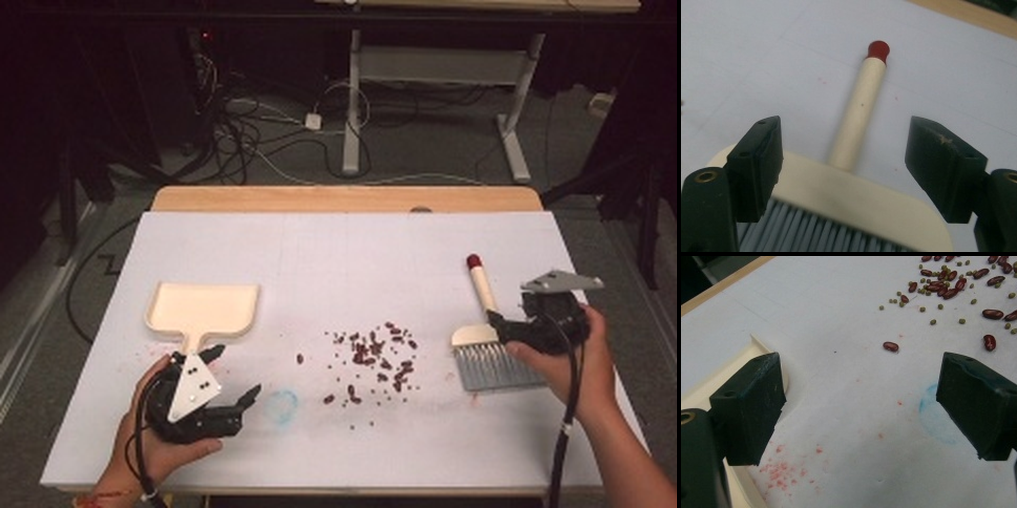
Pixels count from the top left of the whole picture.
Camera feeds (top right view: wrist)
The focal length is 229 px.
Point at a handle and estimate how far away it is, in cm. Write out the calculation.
Pixel: (859, 112)
Edges: (849, 101), (872, 108)
Apparent size = √((872 − 849)² + (108 − 101)²) = 24 px
Actual size ≈ 2.2 cm
Depth = focal length × actual size ÷ apparent size = 229 × 2.2 ÷ 24 = 21.0 cm
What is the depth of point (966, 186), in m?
0.070
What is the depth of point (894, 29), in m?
0.271
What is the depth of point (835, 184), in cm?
16.2
